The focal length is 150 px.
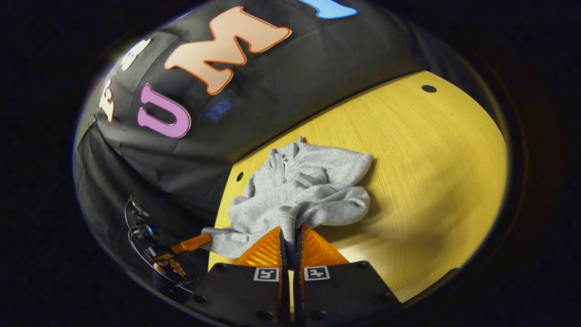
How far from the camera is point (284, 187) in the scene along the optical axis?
0.35 m

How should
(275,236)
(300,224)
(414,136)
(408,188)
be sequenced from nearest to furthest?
(275,236) < (300,224) < (408,188) < (414,136)

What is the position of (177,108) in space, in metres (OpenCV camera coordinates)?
(-0.435, -0.255, 0.384)

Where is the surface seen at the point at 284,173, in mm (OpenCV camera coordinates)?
(-21, 23, 458)

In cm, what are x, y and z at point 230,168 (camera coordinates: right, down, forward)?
(-32.9, 0.6, 74.8)

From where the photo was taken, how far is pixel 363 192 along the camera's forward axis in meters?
0.22

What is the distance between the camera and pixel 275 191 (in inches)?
13.93

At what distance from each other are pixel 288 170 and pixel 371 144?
0.833 feet

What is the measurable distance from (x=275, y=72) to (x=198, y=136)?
1.426 ft

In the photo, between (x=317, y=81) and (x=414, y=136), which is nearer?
(x=414, y=136)

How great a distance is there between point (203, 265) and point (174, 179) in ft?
2.27

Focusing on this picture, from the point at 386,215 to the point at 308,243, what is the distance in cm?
19.2

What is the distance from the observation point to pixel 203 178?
0.73m

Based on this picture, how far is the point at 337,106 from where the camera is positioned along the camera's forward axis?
48.9 centimetres

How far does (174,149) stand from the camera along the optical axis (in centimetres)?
53.3

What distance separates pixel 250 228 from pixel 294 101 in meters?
0.46

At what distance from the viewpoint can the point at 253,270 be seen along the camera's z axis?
2.50 inches

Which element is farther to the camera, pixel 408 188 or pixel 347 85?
pixel 347 85

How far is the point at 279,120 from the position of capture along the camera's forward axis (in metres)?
0.51

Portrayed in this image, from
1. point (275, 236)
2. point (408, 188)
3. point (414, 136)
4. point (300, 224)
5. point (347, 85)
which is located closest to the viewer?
point (275, 236)

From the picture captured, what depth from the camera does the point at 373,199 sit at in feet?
0.81

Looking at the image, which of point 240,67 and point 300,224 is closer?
point 300,224

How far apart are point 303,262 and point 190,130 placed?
647mm
